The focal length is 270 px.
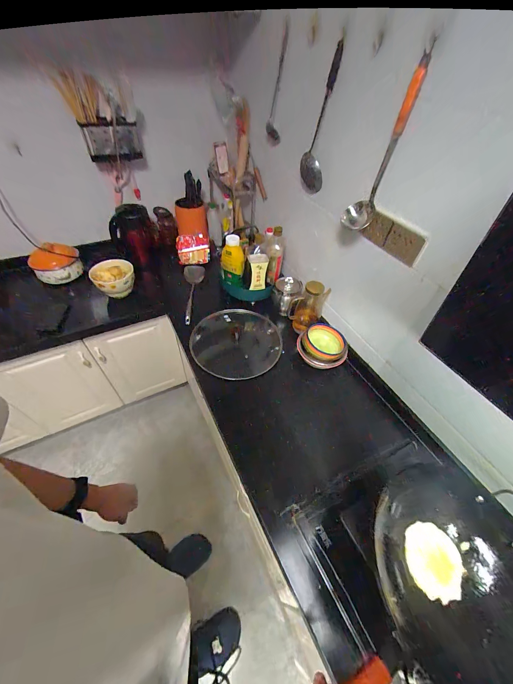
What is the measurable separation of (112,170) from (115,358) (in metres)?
0.844

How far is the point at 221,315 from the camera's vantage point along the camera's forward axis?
112.8 cm

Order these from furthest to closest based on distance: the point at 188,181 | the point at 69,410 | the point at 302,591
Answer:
the point at 69,410 > the point at 188,181 > the point at 302,591

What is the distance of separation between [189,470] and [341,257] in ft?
4.275

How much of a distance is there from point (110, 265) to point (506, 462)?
1.468 m

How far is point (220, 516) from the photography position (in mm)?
1259

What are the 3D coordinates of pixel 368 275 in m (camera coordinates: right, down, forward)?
(0.477, -0.282, 1.140)

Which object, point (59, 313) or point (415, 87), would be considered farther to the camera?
point (59, 313)

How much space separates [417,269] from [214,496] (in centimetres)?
130.0

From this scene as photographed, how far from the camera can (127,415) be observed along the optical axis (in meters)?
1.631

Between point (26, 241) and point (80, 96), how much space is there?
622 mm

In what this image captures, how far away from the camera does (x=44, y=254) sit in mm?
1197

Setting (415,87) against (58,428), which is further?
(58,428)

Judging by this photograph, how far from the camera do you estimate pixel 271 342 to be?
1.148 m

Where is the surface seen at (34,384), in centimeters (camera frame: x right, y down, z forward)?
(-99.0, 19.0, 119.4)

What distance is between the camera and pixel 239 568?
1.141 m

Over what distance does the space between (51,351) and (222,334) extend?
27.63 inches

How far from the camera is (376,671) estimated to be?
34.5 cm

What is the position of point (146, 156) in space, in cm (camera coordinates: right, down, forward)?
(-46.1, -77.4, 111.7)

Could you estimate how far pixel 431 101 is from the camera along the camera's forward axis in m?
0.509

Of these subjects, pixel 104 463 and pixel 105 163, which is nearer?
pixel 105 163

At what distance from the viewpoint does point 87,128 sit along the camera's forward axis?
1.028m

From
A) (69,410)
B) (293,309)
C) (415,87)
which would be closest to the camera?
(415,87)
